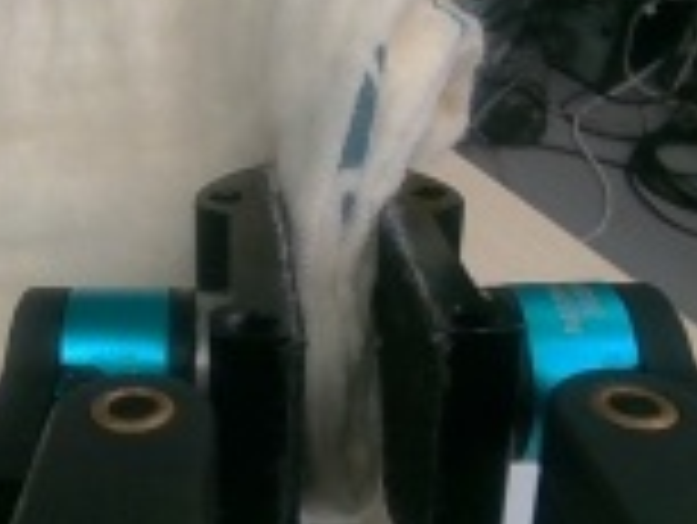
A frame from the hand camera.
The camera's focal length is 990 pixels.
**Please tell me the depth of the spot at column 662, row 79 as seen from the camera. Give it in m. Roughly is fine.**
about 1.68 metres

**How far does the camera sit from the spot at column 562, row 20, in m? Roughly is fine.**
about 1.66 metres

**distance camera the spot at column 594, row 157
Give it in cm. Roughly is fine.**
about 157 centimetres

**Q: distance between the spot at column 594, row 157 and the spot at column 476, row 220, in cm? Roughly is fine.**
about 119 centimetres

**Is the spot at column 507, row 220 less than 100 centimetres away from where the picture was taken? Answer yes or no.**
yes

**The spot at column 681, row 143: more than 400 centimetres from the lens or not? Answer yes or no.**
no

